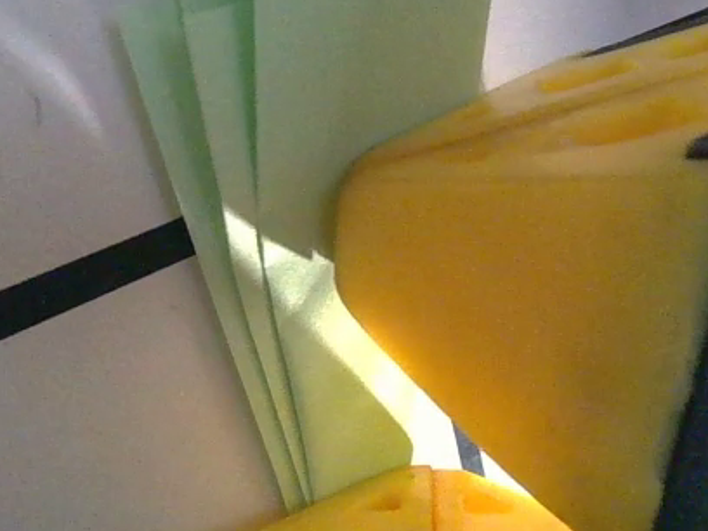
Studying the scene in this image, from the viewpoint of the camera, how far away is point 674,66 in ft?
0.217

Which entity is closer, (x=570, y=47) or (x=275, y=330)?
(x=275, y=330)

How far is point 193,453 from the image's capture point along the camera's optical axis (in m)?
0.074

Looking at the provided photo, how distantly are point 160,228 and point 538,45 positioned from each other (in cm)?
5.8

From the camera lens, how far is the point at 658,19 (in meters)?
0.109

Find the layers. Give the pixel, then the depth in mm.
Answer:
(365,42), 74 mm

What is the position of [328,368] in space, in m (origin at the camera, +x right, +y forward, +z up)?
(-0.003, 0.080, -0.012)

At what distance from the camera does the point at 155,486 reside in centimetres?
7.2

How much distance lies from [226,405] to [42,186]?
29 mm

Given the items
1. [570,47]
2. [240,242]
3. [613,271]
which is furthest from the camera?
[570,47]

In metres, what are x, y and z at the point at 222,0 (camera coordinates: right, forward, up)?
(-0.012, 0.065, 0.025)

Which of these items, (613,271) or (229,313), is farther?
(229,313)

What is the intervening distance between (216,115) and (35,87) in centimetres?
1.5

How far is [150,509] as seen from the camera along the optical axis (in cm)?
7.2

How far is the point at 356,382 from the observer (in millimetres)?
83

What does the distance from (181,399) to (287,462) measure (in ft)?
0.053

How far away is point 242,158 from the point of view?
69mm

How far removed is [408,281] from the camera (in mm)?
65
